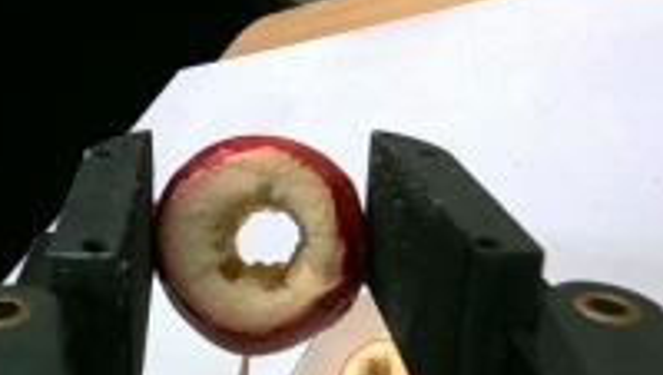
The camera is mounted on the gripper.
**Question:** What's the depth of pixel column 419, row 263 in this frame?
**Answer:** 8 cm.

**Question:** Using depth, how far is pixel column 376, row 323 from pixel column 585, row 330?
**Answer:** 21 cm.

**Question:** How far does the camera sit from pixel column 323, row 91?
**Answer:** 45 cm.

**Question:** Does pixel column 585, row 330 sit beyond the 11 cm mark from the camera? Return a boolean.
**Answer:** False

